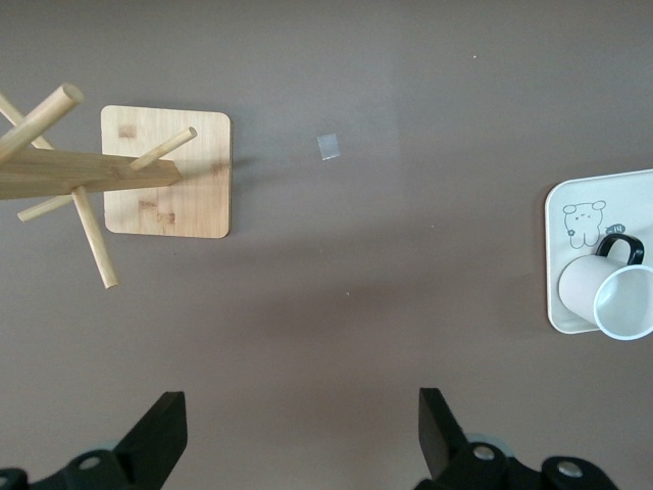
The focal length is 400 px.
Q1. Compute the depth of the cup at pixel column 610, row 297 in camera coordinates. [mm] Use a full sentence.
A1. Seen from the camera, the cup at pixel column 610, row 297 lies at a depth of 561 mm.

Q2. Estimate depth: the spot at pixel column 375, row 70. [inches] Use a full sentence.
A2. In camera coordinates, the spot at pixel column 375, row 70 has a depth of 19.5 in.

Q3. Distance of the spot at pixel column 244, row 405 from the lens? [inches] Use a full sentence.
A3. The depth of the spot at pixel column 244, row 405 is 22.6 in.

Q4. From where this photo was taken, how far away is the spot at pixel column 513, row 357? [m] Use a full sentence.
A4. The distance between the lens and the spot at pixel column 513, row 357 is 0.574 m.

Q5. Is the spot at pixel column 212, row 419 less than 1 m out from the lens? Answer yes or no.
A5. yes

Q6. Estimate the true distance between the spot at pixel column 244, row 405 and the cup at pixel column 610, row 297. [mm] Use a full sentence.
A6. The 3D distance between the spot at pixel column 244, row 405 and the cup at pixel column 610, row 297 comes to 551 mm.

